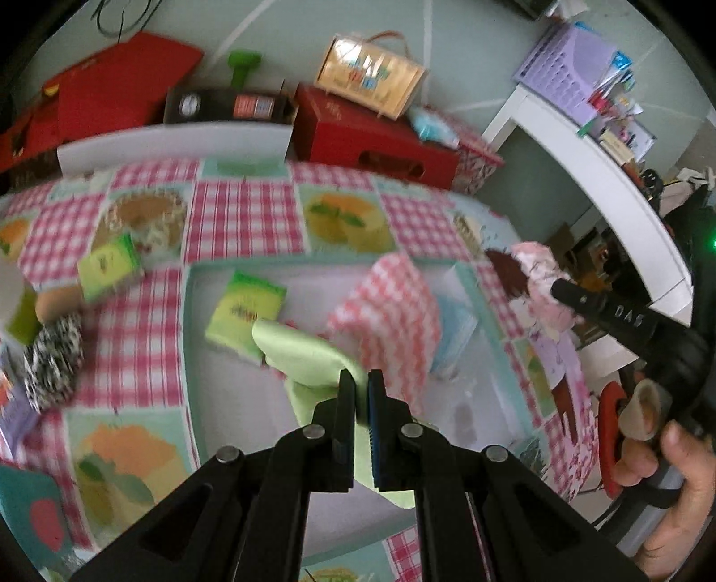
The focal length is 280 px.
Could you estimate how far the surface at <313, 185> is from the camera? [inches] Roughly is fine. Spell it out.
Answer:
Thirteen inches
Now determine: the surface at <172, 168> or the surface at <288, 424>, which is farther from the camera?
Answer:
The surface at <172, 168>
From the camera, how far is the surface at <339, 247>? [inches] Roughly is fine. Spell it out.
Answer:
Twelve inches
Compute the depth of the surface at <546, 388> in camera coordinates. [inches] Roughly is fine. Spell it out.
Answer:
Twelve inches
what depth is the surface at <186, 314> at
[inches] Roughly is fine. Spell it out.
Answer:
Seven inches
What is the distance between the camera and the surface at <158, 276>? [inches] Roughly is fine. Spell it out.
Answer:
Eight inches
